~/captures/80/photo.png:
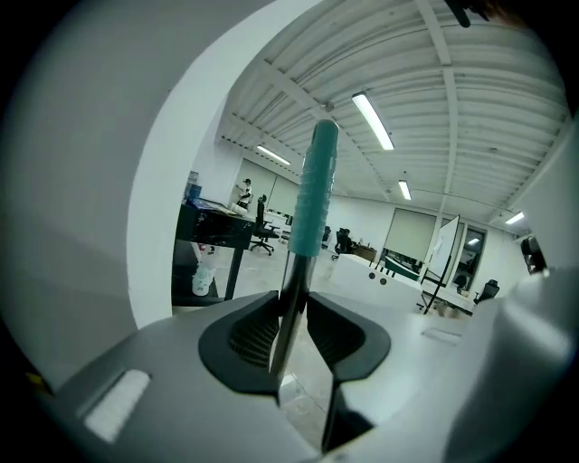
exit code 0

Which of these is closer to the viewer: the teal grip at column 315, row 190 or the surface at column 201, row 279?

teal grip at column 315, row 190

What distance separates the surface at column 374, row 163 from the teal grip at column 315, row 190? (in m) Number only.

3.85

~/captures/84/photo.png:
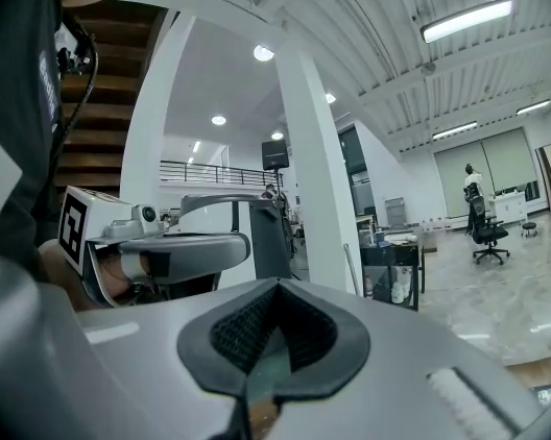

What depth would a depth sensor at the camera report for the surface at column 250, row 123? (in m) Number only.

5.59

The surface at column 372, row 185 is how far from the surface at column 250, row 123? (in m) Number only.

5.30

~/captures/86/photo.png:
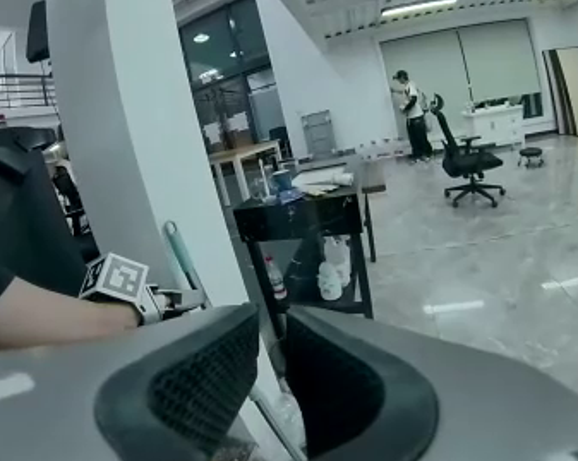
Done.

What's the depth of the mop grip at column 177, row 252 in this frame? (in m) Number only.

0.45

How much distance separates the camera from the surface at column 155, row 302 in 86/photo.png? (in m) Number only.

0.37

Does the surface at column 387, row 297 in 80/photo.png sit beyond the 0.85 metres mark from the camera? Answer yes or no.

yes

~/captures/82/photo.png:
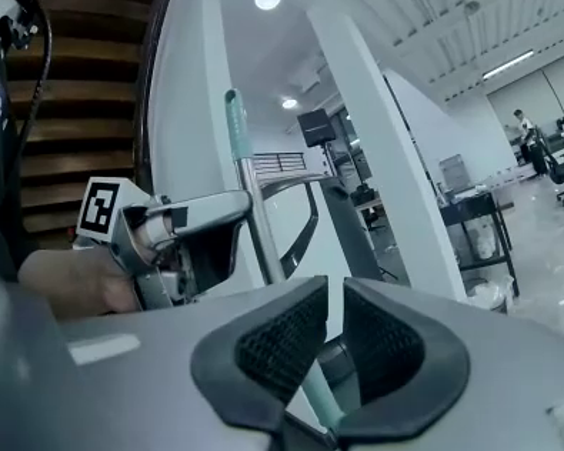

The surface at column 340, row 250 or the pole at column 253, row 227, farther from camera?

surface at column 340, row 250

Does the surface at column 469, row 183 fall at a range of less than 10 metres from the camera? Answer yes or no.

yes

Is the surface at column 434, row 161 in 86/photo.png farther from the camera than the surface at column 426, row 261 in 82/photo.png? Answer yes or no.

yes

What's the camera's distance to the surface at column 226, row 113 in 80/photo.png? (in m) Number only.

2.29

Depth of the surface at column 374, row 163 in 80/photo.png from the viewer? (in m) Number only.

2.92

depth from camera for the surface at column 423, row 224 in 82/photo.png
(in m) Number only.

0.96

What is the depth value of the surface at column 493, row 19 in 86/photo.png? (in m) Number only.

2.91

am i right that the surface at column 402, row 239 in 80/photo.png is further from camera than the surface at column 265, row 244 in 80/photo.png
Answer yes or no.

yes

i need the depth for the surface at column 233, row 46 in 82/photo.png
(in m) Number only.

3.88

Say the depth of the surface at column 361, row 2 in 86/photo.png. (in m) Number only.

2.66

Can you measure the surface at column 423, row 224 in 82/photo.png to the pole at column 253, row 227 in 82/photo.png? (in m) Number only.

1.05

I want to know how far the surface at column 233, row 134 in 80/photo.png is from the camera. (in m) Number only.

3.64

